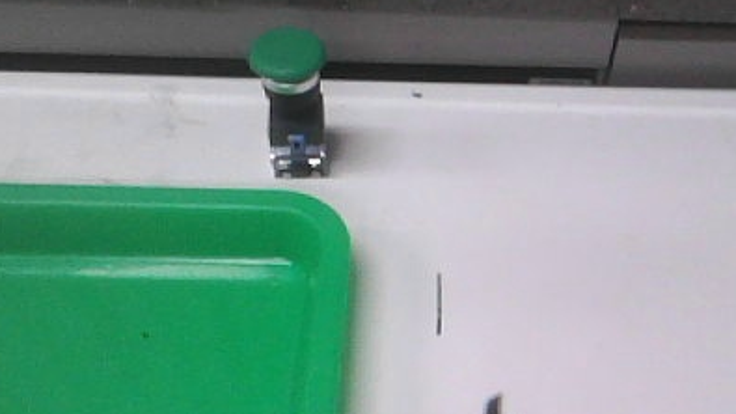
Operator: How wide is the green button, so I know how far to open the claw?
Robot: Around 1.4 inches.
